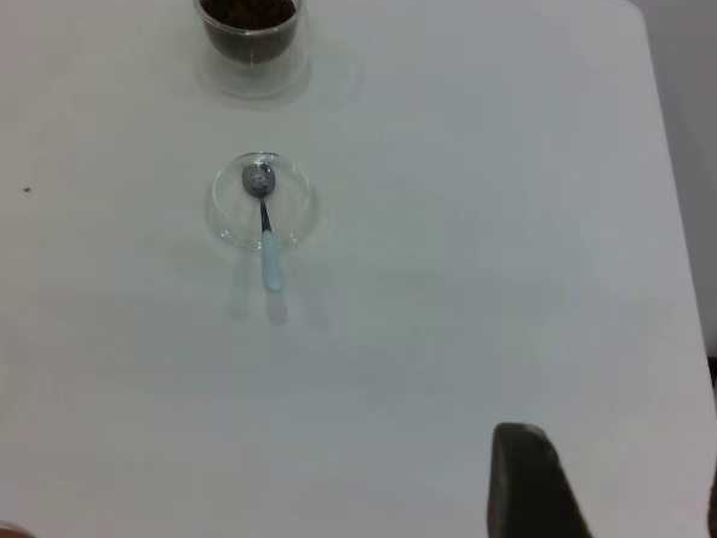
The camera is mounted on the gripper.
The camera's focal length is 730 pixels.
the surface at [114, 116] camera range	586 millimeters
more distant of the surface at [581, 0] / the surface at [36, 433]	the surface at [581, 0]
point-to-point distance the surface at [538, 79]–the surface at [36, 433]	493 millimeters
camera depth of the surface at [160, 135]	582 millimeters
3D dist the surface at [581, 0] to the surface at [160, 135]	426 millimeters
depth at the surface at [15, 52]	610 millimeters
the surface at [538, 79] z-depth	661 millimeters
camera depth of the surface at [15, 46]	613 millimeters
